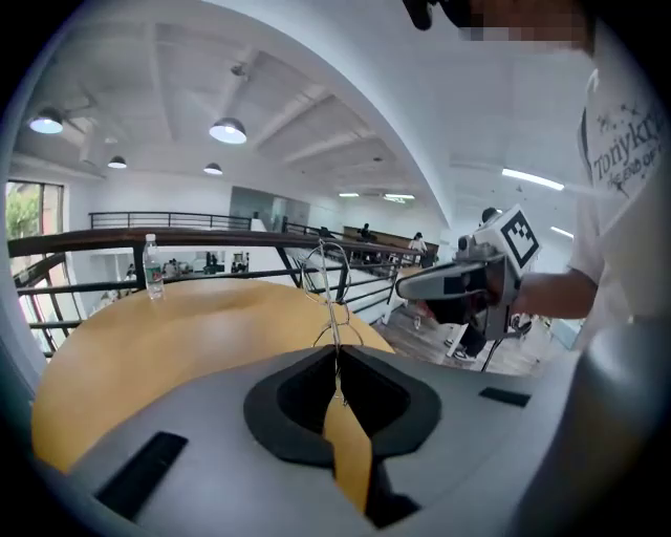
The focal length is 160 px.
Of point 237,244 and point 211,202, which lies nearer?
point 237,244

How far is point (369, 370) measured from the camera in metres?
0.07

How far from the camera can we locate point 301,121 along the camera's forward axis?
279.4 centimetres

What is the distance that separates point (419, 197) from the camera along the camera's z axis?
5.02m

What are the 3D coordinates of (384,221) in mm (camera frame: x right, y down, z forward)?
(1852, -1725, 5795)

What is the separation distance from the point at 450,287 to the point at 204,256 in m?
6.23

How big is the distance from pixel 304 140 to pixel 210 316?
4.78m

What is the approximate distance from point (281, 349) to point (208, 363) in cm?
18.1

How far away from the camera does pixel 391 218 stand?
5.68 metres

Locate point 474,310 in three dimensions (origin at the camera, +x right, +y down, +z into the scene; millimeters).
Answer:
(196, 63, 178)

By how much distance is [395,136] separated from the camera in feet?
4.22

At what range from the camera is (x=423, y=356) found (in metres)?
1.53

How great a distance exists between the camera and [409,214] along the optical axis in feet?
17.71

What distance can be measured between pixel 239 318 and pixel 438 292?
1.717 ft

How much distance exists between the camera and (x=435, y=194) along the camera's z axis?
253.1 centimetres

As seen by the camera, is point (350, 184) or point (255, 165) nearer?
point (255, 165)

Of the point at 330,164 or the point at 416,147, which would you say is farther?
the point at 330,164

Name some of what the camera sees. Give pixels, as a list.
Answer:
- glasses (337,325)
